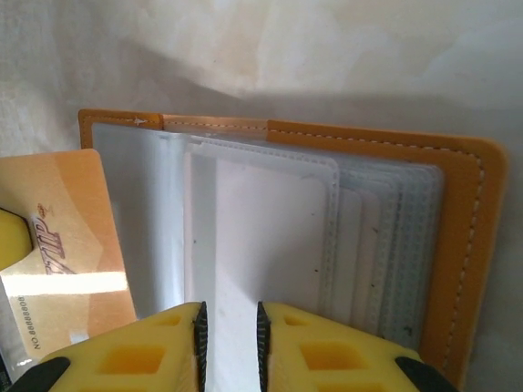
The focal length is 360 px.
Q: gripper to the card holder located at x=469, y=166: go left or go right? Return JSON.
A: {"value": "right"}
